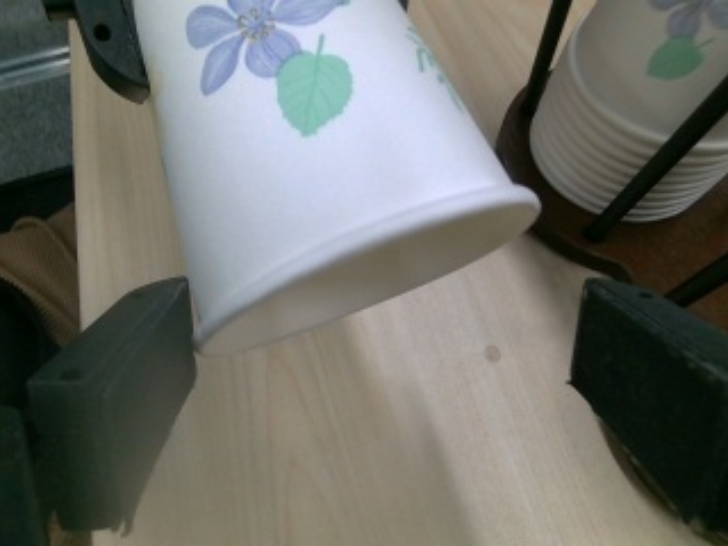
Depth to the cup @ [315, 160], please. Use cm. 6.8 centimeters
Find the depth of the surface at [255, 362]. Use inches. 7.2 inches
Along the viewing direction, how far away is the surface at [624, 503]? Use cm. 16.5 centimeters
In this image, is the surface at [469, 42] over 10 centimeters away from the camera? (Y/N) Y
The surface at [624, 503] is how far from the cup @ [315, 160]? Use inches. 6.4 inches
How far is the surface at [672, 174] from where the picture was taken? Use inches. 6.6 inches
